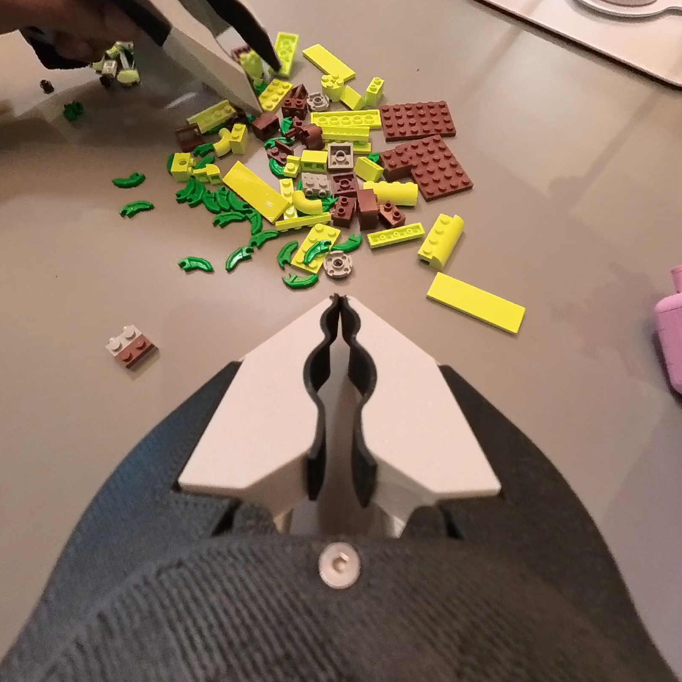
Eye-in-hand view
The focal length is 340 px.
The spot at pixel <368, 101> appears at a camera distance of 24 centimetres.
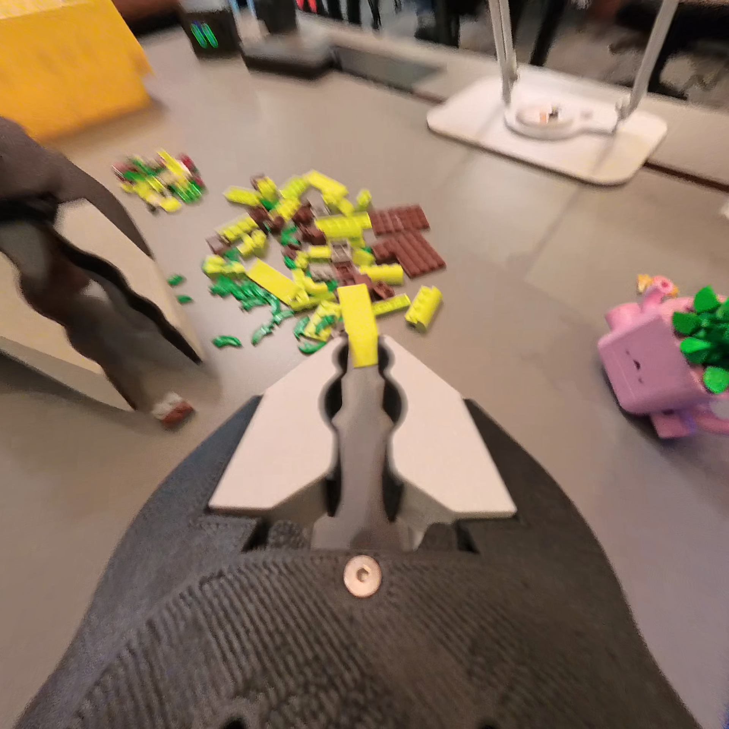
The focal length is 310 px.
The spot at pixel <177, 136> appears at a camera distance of 37 centimetres.
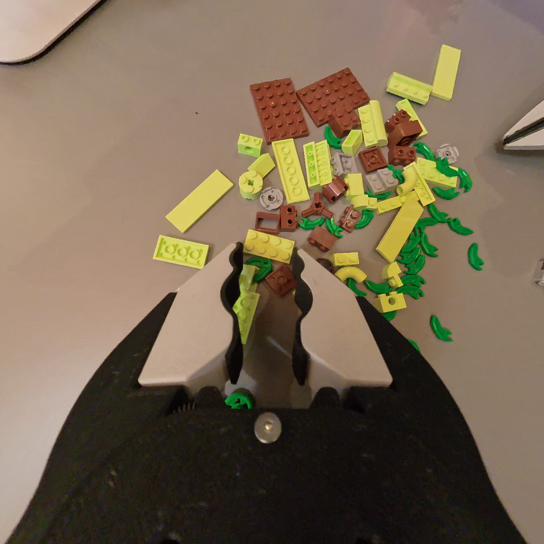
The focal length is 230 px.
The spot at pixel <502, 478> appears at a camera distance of 14 centimetres.
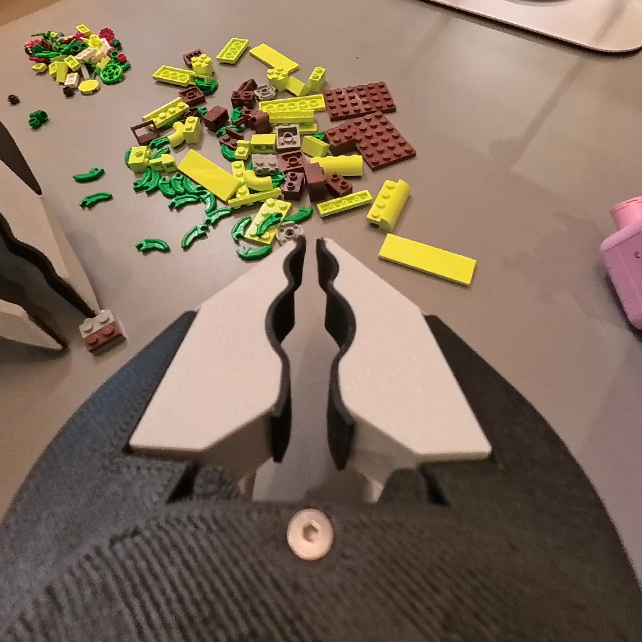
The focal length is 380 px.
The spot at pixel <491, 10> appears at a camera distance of 30 centimetres.
